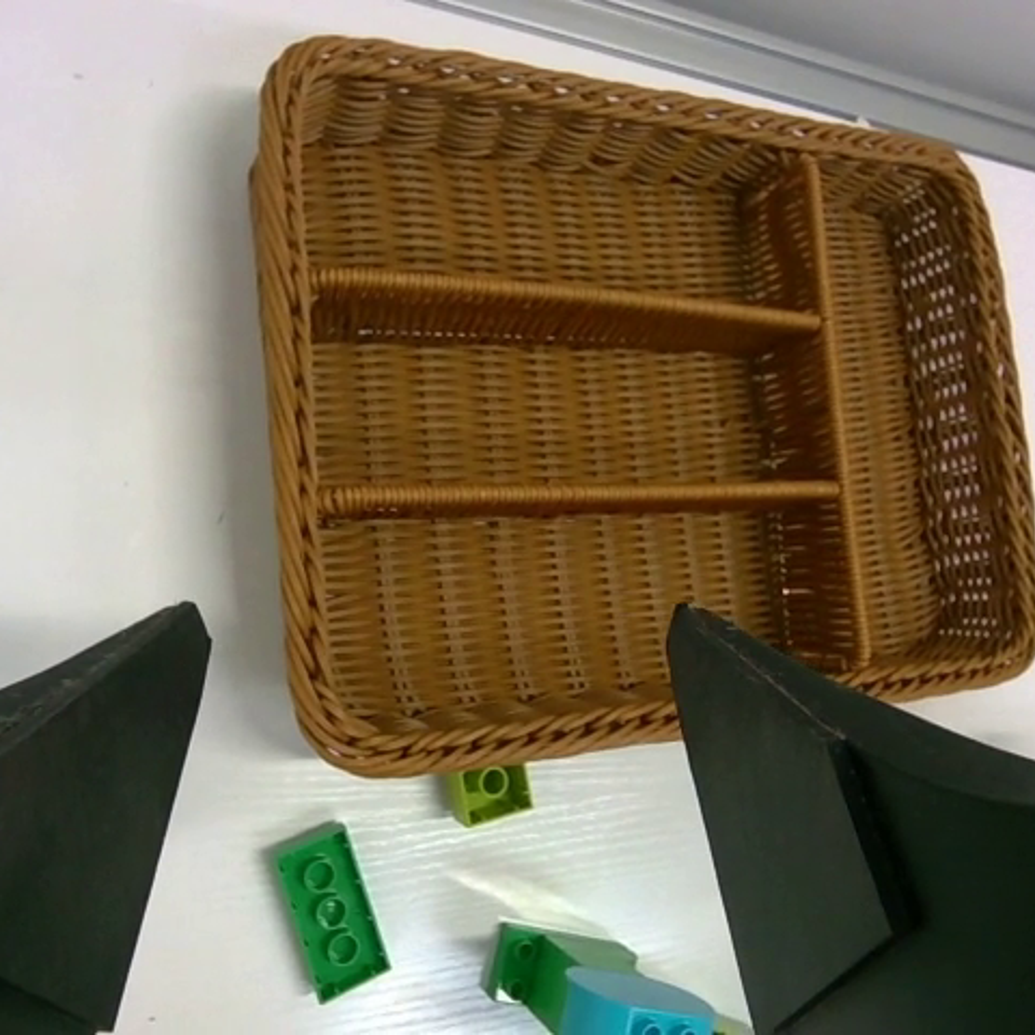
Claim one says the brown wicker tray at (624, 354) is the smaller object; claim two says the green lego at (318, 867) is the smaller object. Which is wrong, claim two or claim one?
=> claim one
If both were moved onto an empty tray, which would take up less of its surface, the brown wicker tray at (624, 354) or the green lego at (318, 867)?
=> the green lego
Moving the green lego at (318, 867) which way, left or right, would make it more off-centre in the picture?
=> left
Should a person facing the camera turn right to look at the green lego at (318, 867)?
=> yes
